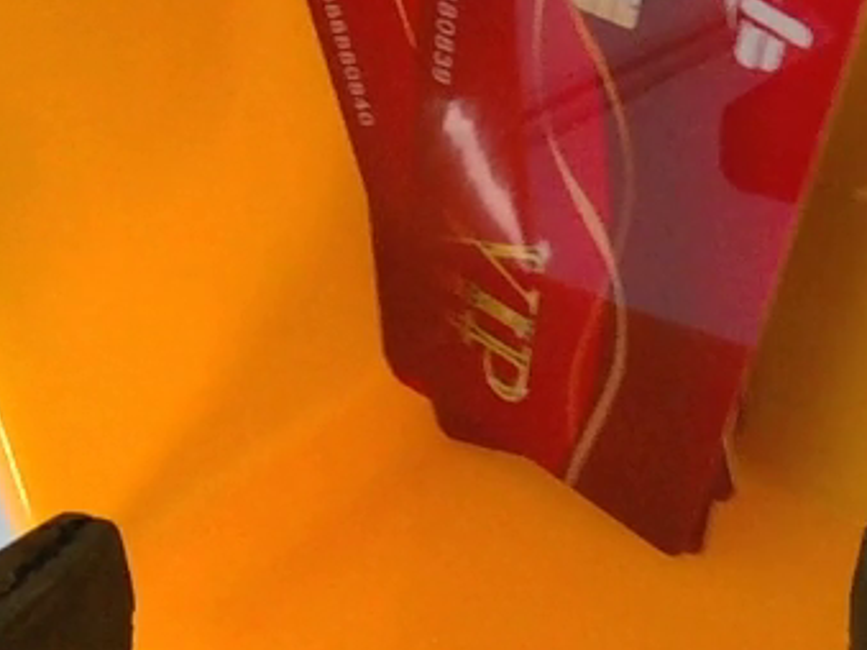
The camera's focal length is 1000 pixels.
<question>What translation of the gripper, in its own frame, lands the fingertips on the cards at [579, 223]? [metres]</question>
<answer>0.011 to the right, 0.017 up, 0.040 forward</answer>
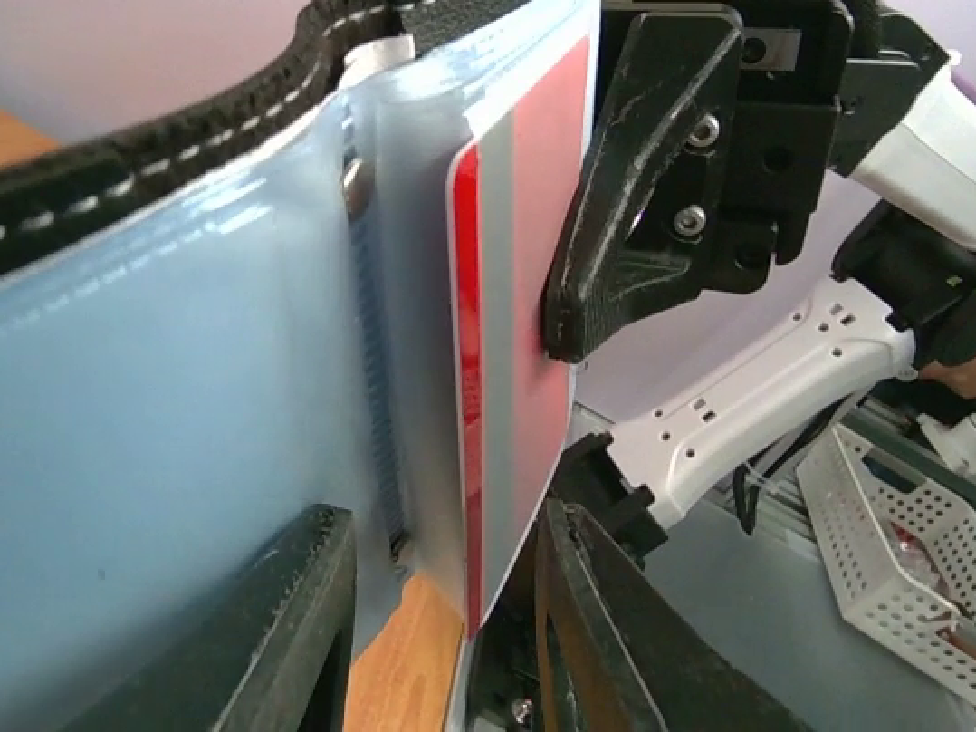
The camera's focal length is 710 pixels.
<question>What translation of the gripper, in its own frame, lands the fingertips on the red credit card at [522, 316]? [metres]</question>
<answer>0.011 to the right, 0.025 up, 0.018 forward</answer>
